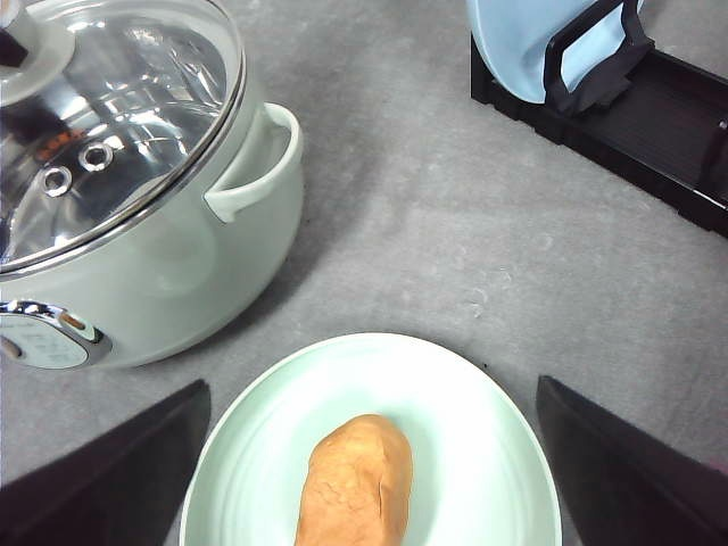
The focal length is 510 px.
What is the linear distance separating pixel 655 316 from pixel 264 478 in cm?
26.2

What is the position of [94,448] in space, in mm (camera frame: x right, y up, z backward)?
(-48, -31, -90)

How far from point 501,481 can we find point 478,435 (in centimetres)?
2.7

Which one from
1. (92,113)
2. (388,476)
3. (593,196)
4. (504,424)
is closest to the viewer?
(388,476)

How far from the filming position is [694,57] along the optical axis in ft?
1.420

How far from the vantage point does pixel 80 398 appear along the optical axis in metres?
0.359

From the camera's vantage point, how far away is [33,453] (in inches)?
13.51

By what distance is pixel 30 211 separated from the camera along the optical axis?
1.296 ft

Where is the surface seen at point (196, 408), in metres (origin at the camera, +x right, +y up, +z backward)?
(-0.039, -0.030, -0.114)

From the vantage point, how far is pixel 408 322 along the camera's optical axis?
0.351 m

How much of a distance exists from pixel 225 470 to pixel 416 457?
113mm

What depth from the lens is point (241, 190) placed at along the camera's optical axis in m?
0.272

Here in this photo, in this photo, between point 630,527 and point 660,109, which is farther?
point 660,109

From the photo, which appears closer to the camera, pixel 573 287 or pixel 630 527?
pixel 630 527

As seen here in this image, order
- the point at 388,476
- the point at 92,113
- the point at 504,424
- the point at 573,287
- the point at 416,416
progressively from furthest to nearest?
the point at 92,113
the point at 573,287
the point at 416,416
the point at 504,424
the point at 388,476

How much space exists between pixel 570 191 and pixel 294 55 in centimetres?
30.9

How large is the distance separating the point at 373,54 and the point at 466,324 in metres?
0.301

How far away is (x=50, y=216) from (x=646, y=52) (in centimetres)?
48.9

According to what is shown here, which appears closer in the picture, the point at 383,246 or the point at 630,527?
the point at 630,527

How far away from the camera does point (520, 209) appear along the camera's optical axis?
1.256 feet

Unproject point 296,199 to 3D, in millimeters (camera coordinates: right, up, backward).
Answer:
(-55, 51, -362)

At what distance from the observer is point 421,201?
1.316 feet

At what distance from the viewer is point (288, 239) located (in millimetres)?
355
